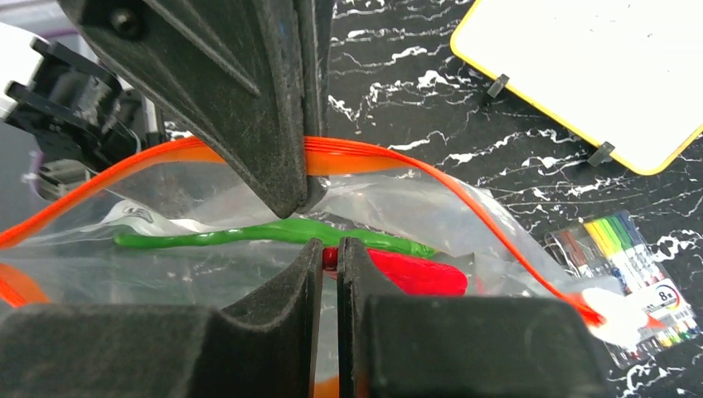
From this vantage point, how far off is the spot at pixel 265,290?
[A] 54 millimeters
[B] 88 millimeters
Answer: B
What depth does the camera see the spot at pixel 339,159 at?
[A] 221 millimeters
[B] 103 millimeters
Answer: B
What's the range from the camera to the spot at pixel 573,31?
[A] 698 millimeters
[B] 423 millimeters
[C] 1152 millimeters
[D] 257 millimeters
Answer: B
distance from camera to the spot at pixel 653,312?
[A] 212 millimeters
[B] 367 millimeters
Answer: B
